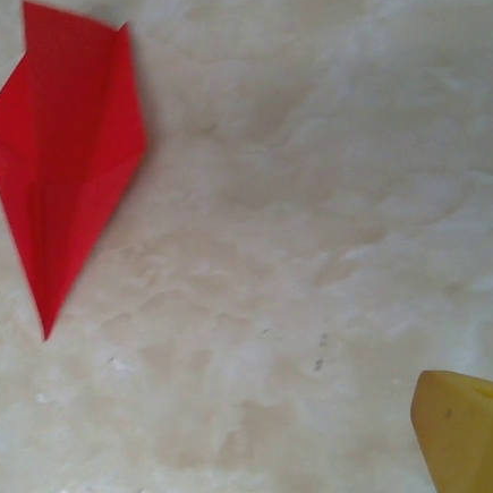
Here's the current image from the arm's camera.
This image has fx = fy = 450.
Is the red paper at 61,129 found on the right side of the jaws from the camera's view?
no

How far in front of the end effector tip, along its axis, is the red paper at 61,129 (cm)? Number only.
20.0

